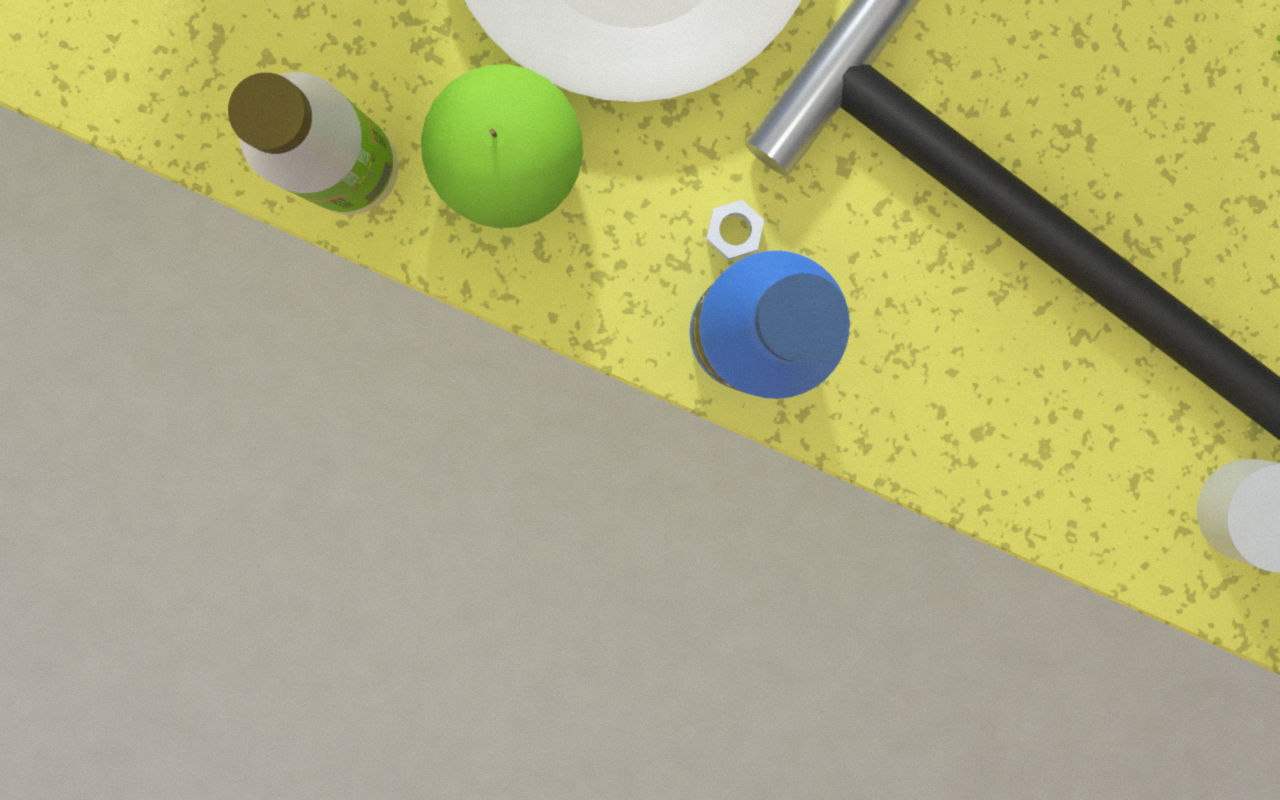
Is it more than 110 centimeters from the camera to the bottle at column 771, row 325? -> no
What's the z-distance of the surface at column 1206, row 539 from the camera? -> 68.6 centimeters
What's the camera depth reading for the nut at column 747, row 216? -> 66.9 centimeters
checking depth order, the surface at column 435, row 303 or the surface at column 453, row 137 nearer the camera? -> the surface at column 453, row 137
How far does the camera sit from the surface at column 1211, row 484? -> 67.8 centimeters
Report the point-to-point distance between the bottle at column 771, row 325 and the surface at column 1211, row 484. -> 33.8 centimeters
